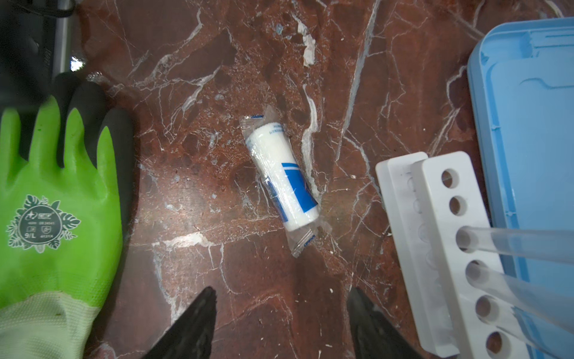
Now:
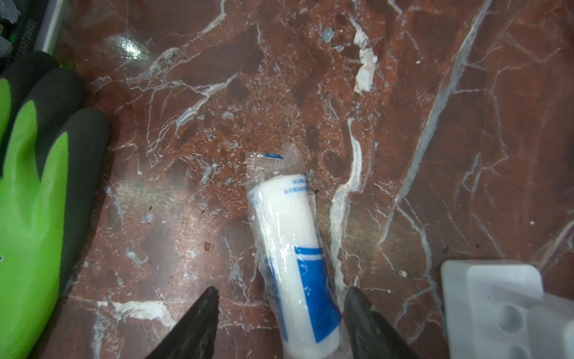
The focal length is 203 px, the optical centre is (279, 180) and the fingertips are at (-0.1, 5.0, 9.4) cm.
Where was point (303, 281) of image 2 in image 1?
[290, 182]
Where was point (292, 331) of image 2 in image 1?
[289, 214]
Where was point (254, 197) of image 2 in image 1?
[250, 142]
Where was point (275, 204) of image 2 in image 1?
[264, 141]
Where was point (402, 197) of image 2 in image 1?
[345, 129]
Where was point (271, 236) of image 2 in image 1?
[265, 161]
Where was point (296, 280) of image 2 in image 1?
[286, 182]
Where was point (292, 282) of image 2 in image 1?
[283, 184]
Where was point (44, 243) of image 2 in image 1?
[108, 206]
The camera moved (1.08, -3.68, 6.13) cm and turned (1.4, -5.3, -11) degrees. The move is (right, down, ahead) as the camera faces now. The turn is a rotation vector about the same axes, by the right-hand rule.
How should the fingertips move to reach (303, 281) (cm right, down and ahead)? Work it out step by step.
Match in image 1: (290, 182)
Lens distortion: small
Corrected for the turn = (290, 182) rotated by (-1.4, 5.3, 11) degrees = (308, 191)
Shift in y = 191 − 281 = -90 px
Pixels from centre = 191 − 180 = 11 px
Depth = (focal length × move down − pixels from centre × move ahead) / shift = (203 × (-3.68) − 11 × 6.13) / (-90) = (-747.04 − 67.43) / (-90) = -814.47 / (-90) = 9.0 cm
Right of the camera ≈ 1.1 cm
Down from the camera ≈ 4.2 cm
Offset = (right, down, depth) − fingertips = (1.1, 4.2, 9.0) − (-0.1, 5.0, 9.4) = (1.2, -0.8, -0.4) cm
Between the fingers? yes
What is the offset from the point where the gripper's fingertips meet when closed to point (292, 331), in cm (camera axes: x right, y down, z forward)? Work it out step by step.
Match in image 1: (289, 214)
Lens distortion: small
Corrected for the turn = (289, 214) rotated by (-1.4, 5.3, 11) degrees = (301, 222)
Shift in y = 222 − 331 = -109 px
Pixels from centre = 222 − 180 = 42 px
Depth = (focal length × move down − pixels from centre × move ahead) / shift = (203 × (-3.68) − 42 × 6.13) / (-109) = (-747.04 − 257.46) / (-109) = -1004.5 / (-109) = 9.2 cm
Right of the camera ≈ 0.6 cm
Down from the camera ≈ 6.4 cm
Offset = (right, down, depth) − fingertips = (0.6, 6.4, 9.2) − (-0.1, 5.0, 9.4) = (0.7, 1.4, -0.2) cm
Between the fingers? maybe
